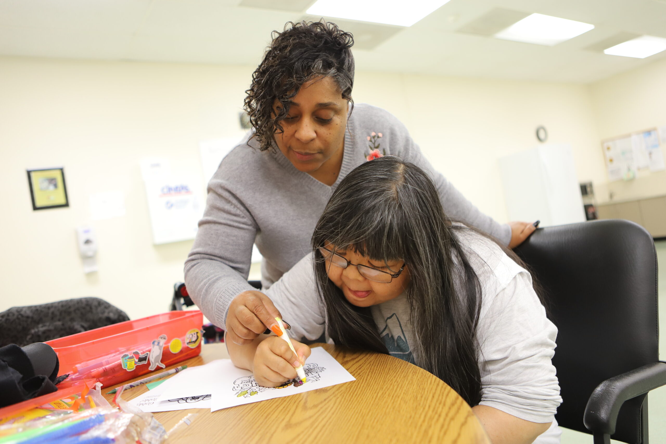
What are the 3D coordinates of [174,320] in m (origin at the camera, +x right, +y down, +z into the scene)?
(-0.39, 0.24, 1.09)

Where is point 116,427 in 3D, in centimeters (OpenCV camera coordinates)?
(-28, 27, 57)

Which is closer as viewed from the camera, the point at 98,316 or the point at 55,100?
the point at 98,316

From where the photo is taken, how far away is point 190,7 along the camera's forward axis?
9.60ft

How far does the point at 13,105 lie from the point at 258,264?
2.15 metres

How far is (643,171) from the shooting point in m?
6.68

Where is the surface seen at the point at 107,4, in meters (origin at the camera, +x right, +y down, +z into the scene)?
(-1.39, -1.34, 2.71)

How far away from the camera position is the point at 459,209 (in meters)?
1.30

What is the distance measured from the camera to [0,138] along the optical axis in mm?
3090

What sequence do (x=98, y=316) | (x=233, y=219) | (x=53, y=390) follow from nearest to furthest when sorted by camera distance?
(x=53, y=390)
(x=233, y=219)
(x=98, y=316)

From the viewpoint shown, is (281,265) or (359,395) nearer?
(359,395)

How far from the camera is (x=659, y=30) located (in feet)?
15.7

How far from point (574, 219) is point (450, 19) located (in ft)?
10.0

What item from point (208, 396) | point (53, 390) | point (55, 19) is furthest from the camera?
point (55, 19)

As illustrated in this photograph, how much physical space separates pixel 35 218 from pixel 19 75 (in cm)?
103

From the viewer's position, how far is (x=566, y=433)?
183 centimetres

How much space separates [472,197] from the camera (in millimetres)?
5324

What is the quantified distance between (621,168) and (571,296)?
712 cm

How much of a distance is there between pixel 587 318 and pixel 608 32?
482 cm

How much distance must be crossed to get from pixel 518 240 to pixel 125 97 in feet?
11.0

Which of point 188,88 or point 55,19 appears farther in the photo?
point 188,88

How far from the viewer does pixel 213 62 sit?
12.7ft

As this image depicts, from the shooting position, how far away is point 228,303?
0.96m
